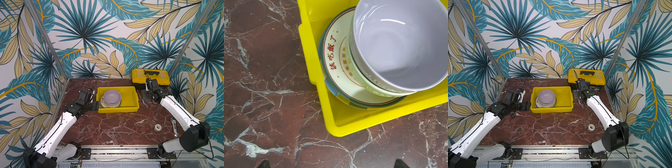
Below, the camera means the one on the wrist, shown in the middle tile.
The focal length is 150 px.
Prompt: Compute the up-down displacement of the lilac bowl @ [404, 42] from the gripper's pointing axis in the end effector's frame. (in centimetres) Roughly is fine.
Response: Up: 3 cm

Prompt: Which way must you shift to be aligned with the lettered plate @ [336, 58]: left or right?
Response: Right

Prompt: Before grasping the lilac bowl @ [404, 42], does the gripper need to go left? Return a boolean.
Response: False

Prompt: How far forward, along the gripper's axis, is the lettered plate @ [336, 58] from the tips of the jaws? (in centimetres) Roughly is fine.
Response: 22 cm

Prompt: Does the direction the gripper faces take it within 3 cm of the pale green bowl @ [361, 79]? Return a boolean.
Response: False

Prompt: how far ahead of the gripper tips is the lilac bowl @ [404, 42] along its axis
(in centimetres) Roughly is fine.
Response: 20 cm

